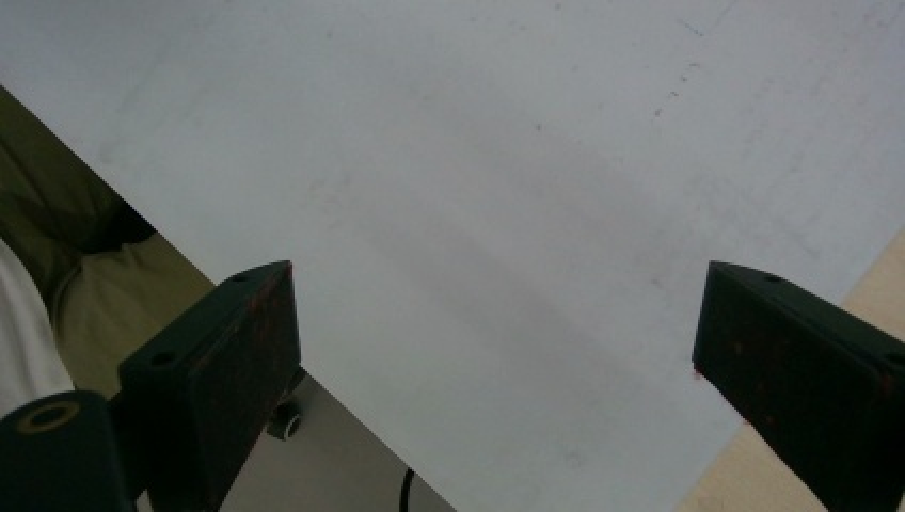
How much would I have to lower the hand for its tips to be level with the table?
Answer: The drop is 0.096 m.
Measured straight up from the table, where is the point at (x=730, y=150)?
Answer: Its height is 0.000 m.
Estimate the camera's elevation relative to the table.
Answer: It's 0.209 m up.
